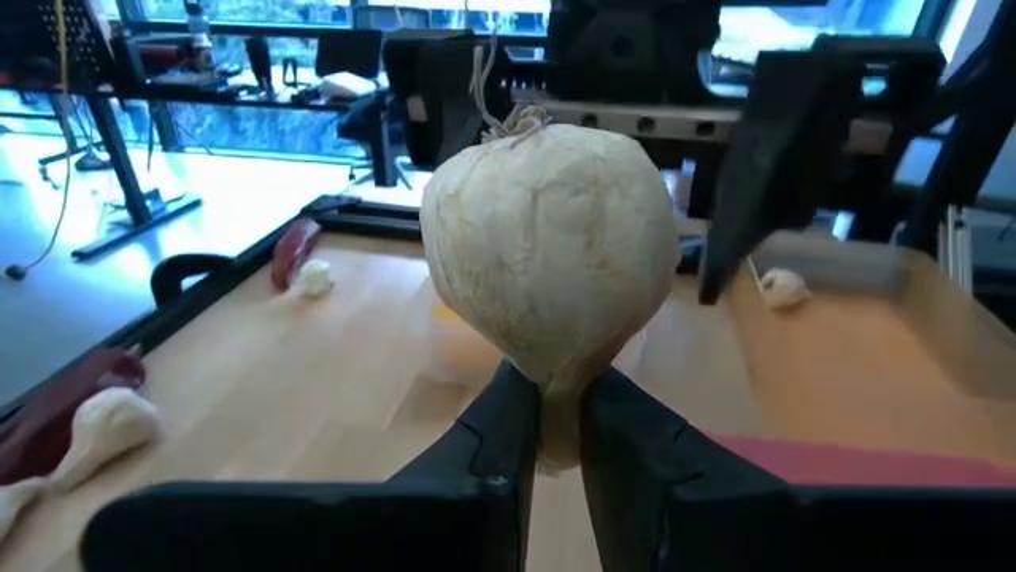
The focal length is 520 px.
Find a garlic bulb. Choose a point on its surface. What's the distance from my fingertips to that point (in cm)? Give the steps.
Where the fingertips would meet: at (560, 381), depth ~ 11.0 cm
Garlic bulb: at (548, 224), depth ~ 8.2 cm
Ahead = object depth - fingertip depth = 8.2 - 11.0 = -2.8 cm
Right of the fingertips ~ -0.4 cm
Down from the fingertips ~ -3.0 cm
Straight-line distance = sqrt(ahead**2 + right**2 + down**2) = sqrt((-2.8)**2 + (-0.4)**2 + (-3.0)**2) = 4.1 cm
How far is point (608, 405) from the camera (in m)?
0.08
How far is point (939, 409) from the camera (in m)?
0.41
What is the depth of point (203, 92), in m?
1.89
